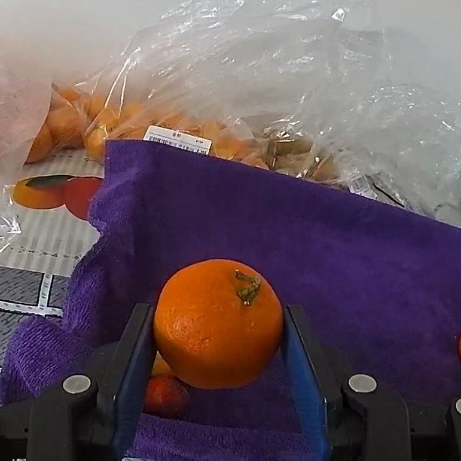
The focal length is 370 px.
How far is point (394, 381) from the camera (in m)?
0.201
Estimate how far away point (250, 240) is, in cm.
26.9
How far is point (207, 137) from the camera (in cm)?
30.7
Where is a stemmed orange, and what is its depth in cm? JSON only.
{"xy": [219, 324], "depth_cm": 9.8}
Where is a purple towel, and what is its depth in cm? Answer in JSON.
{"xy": [344, 248], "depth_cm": 29.3}
